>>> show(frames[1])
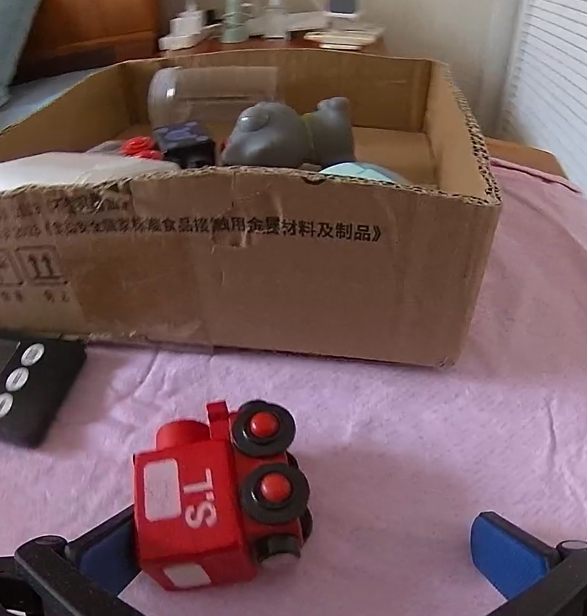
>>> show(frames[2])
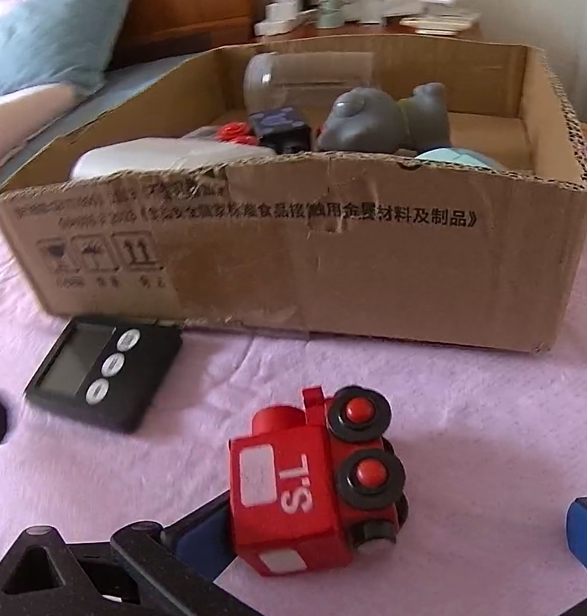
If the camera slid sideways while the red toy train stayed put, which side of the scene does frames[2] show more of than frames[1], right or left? left
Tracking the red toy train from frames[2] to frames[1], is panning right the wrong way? yes
